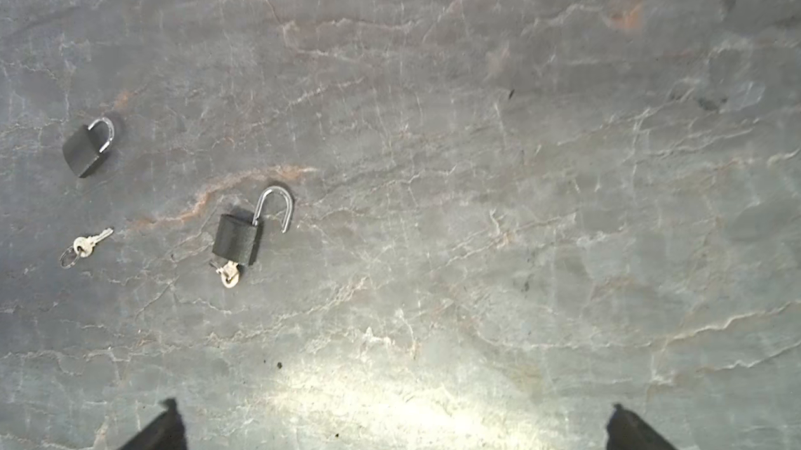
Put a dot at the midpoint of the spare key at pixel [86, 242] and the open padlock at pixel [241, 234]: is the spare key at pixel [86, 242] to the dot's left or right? left
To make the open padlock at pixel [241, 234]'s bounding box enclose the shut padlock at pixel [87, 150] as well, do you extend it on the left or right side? left
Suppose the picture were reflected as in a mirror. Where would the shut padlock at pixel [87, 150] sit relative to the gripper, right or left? right
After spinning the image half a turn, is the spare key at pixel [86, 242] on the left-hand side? no
